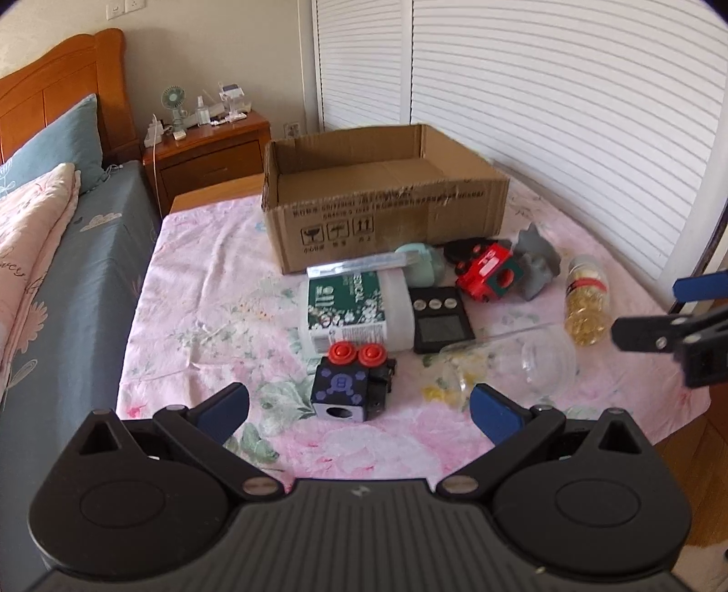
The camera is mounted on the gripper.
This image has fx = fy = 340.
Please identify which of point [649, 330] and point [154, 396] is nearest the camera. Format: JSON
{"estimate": "point [649, 330]"}
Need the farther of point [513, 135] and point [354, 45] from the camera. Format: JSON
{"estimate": "point [354, 45]"}
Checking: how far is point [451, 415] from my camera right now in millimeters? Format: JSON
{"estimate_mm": 220}
